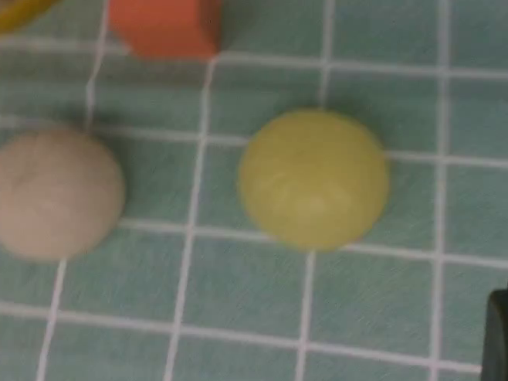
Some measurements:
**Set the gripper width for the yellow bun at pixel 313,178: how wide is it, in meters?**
roughly 0.055 meters

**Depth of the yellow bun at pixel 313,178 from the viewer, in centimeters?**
24.2 centimeters from the camera.

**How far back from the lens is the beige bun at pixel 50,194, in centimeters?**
About 25.4 centimeters from the camera.

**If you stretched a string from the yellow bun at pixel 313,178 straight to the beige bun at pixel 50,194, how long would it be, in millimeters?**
I get 96 millimeters.

